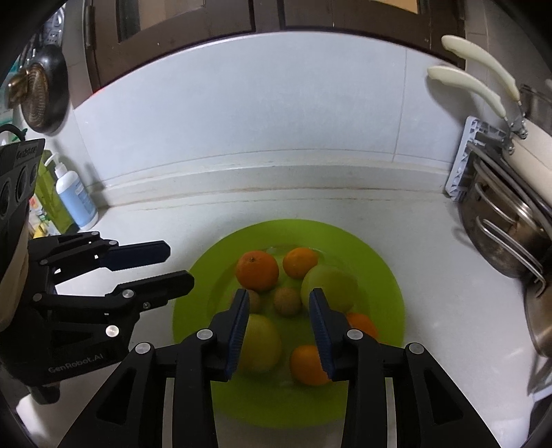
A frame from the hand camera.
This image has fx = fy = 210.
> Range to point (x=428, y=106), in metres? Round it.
0.22 metres
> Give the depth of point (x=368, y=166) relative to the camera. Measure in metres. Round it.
0.30 metres
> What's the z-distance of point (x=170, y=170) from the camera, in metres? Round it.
0.33 metres
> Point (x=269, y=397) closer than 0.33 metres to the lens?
yes
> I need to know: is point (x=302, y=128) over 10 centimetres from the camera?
yes
